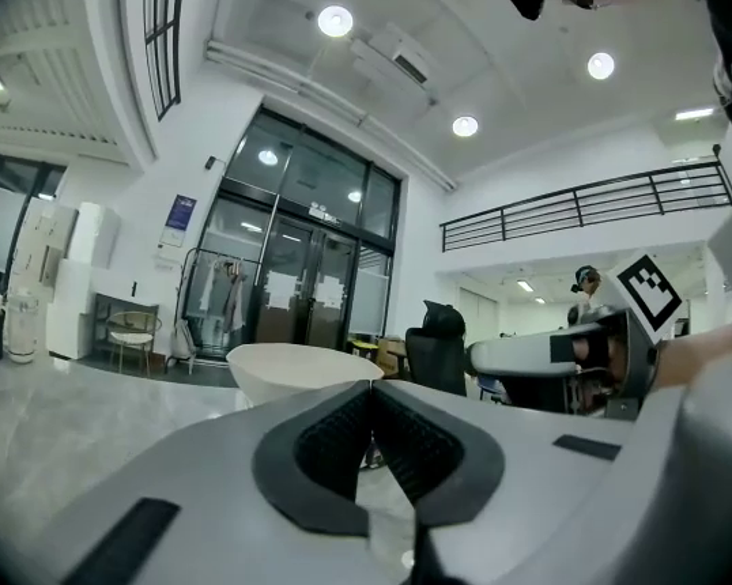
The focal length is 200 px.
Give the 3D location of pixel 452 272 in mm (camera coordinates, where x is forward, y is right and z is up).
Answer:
(4451, 1964, 437)

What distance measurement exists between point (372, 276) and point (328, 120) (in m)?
3.16

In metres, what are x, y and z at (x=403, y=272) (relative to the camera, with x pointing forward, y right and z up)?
(3.960, 0.729, 0.384)

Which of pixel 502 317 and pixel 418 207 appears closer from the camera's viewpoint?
pixel 418 207

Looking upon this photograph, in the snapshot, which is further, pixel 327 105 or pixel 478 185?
pixel 478 185

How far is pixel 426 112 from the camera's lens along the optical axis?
316.1cm

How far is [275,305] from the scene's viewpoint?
9.488ft

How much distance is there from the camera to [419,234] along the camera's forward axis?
169.36 inches

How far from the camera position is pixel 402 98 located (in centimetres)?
296.2

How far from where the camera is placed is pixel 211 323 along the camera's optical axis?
2.37 meters

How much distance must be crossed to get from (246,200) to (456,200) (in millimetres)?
4563

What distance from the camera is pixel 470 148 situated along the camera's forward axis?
3745 mm

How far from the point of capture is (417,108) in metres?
3.11

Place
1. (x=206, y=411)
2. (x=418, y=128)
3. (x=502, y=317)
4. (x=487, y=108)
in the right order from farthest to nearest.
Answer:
1. (x=502, y=317)
2. (x=418, y=128)
3. (x=487, y=108)
4. (x=206, y=411)

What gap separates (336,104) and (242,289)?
362.8 centimetres

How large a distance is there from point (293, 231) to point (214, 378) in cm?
232.2

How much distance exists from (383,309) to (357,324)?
652 mm

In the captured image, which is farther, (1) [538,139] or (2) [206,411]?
(1) [538,139]

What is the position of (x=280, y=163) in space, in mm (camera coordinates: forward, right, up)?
(2960, -1445, 2148)

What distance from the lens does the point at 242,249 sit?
2637mm

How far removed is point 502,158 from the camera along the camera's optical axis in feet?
12.19

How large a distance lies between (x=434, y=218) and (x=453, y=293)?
1940mm

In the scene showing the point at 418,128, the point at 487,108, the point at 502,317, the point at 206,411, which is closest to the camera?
the point at 206,411
